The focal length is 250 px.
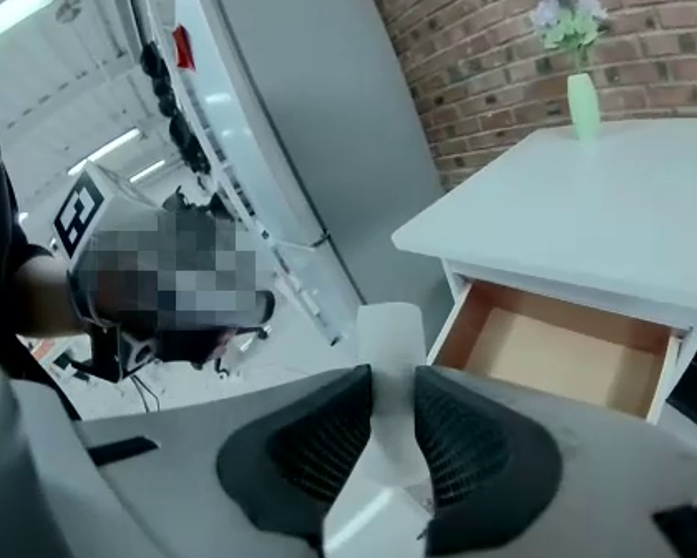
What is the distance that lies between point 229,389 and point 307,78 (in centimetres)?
148.1

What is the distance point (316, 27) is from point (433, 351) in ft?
2.798

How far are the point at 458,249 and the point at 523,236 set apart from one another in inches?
2.82

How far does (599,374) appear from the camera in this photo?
9.84 inches

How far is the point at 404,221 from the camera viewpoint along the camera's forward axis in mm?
833

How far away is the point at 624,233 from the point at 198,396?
180.5 centimetres

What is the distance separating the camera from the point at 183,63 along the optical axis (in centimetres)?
57.1

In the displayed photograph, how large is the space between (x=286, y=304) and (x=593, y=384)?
1773 mm

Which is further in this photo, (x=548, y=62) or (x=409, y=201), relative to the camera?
(x=409, y=201)

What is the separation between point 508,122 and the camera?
56.7 cm

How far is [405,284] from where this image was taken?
0.908m

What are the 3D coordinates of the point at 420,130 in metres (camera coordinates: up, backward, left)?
(0.539, -0.775, -0.252)

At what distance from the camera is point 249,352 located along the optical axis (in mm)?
1524

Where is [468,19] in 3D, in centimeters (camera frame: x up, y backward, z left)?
(74.6, -42.7, -32.2)

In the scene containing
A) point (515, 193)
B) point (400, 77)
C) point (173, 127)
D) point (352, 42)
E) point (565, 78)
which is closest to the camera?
point (515, 193)

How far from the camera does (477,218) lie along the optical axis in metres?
0.284

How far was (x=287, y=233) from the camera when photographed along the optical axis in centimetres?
78.9

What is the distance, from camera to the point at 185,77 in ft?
2.479

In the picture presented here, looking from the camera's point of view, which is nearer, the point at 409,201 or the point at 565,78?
the point at 565,78

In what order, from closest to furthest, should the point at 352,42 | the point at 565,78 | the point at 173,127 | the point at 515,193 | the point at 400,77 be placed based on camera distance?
1. the point at 515,193
2. the point at 565,78
3. the point at 352,42
4. the point at 400,77
5. the point at 173,127

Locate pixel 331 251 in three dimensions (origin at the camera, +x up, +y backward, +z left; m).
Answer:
(0.076, -0.706, 0.050)

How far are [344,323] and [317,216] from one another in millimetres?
486

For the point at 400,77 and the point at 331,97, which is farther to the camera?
the point at 400,77
